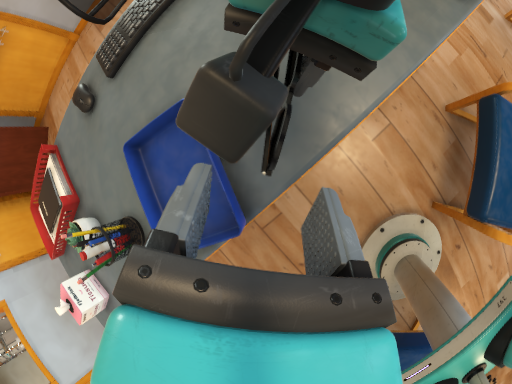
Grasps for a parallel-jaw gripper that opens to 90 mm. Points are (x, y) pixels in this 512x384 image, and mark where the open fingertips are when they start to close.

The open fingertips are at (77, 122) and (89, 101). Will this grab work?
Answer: No

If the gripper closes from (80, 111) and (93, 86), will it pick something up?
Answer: Yes

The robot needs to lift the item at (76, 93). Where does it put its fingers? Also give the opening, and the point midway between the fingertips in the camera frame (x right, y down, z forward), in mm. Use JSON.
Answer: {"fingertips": [[85, 117], [92, 85]], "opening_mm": 88, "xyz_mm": [-438, -238, 414]}

